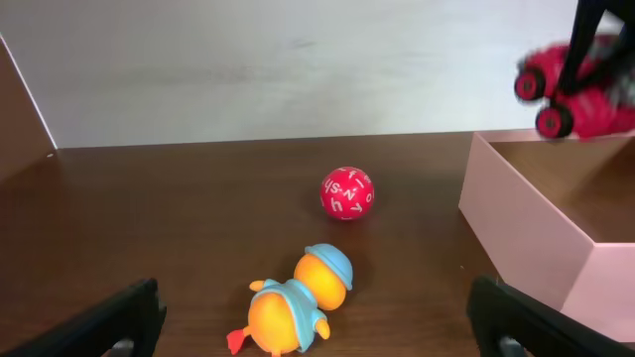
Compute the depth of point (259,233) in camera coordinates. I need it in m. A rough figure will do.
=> About 0.39 metres from the camera.
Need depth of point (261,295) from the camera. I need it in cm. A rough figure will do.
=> Somewhere near 25 centimetres.
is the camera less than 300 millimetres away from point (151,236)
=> No
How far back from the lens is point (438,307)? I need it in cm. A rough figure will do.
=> Estimated at 29 centimetres.
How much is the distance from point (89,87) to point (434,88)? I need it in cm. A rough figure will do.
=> Approximately 65 centimetres.
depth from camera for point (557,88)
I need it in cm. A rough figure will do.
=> It's roughly 27 centimetres from the lens.
